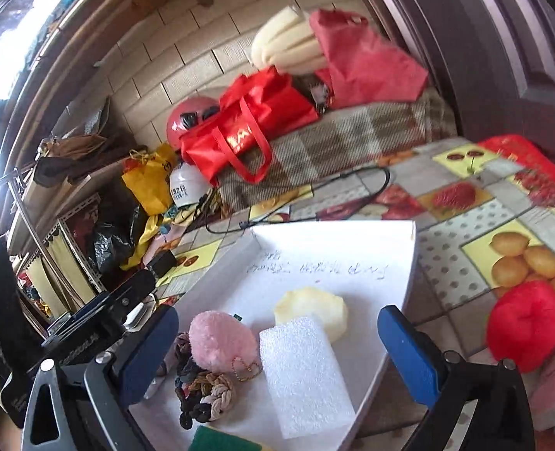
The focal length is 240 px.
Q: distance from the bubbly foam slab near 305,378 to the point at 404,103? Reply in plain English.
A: approx 0.61 m
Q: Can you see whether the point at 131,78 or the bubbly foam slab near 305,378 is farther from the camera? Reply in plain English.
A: The point at 131,78 is more distant.
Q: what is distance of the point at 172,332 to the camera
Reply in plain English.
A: Maybe 0.09 m.
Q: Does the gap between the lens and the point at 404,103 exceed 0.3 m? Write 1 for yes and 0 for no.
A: 1
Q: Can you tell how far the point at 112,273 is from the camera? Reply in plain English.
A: Roughly 0.93 m from the viewpoint.
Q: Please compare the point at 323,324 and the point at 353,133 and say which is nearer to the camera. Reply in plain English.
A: Going with the point at 323,324.
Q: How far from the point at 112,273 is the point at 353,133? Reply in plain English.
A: About 1.14 m apart.
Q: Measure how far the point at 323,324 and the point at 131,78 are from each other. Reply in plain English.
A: I'd say 1.25 m.
